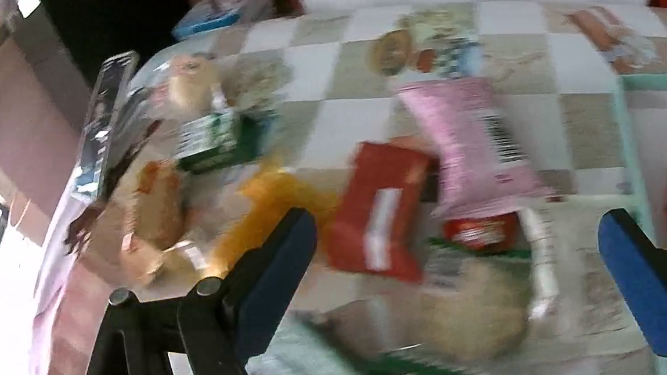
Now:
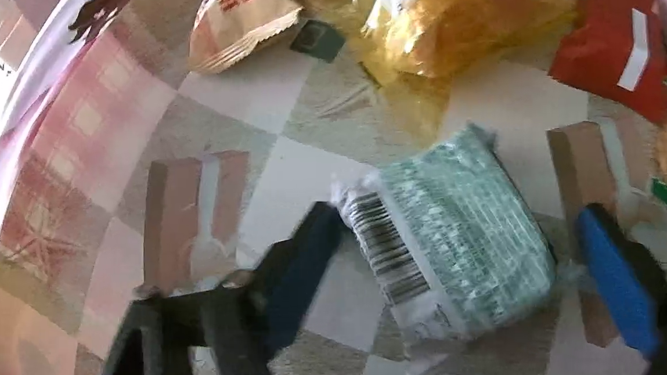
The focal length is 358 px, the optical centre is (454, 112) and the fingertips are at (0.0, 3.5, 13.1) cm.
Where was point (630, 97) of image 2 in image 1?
[389, 274]
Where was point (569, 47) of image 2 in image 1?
[334, 241]
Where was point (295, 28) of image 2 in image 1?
[163, 267]
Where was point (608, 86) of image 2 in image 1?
[365, 269]
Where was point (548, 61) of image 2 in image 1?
[326, 253]
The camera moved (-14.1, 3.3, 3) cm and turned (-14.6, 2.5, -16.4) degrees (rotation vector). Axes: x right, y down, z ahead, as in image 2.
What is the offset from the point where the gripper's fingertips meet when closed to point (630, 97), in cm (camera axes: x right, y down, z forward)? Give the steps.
In image 1: (389, 274)
Lens distortion: too large to triangulate
Depth ≈ 15.4 cm
Right of the camera ≈ 8.3 cm
Down from the camera ≈ -0.7 cm
From the fingertips = (right, down, depth) - fingertips = (8.3, -0.7, 15.4) - (0.0, 3.5, 13.1) = (8.3, -4.2, 2.3) cm
Is that point where the fingertips would close? no
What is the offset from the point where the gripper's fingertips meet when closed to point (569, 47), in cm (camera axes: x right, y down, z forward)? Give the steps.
In image 1: (334, 241)
Lens distortion: too large to triangulate
Depth ≈ 15.2 cm
Right of the camera ≈ 5.1 cm
Down from the camera ≈ -2.9 cm
From the fingertips = (right, down, depth) - fingertips = (5.1, -2.9, 15.2) - (0.0, 3.5, 13.1) = (5.1, -6.4, 2.1) cm
Is that point where the fingertips would close? no
